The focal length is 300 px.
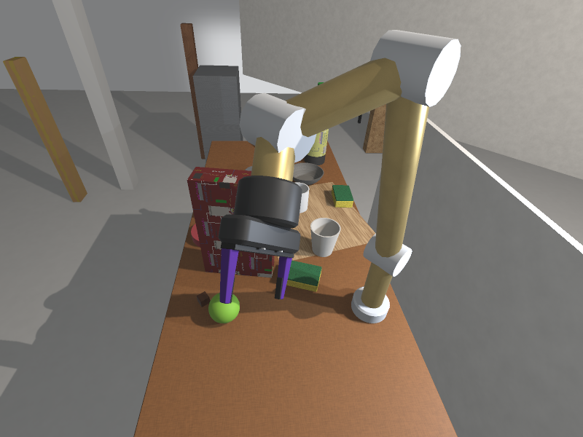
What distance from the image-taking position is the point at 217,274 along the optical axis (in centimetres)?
77.6

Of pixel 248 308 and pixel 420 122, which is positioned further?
pixel 248 308

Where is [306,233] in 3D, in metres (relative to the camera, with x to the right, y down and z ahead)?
(0.045, 0.045, 0.917)

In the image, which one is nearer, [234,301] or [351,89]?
[351,89]

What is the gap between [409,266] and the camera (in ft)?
4.324

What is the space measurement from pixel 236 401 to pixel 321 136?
933 millimetres

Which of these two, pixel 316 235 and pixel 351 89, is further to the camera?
pixel 316 235

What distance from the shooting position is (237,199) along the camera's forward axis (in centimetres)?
33.1

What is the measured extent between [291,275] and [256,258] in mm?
95

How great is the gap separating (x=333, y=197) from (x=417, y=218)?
42.0 cm

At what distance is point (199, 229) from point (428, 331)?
0.979 m

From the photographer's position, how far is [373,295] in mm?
649

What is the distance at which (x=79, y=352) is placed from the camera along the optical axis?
151.3 centimetres

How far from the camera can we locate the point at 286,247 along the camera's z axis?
1.150 ft

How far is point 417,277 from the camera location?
1.246m

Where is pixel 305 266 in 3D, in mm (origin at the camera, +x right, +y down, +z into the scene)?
(36, 122, 775)

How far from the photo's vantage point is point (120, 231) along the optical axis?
2221 mm
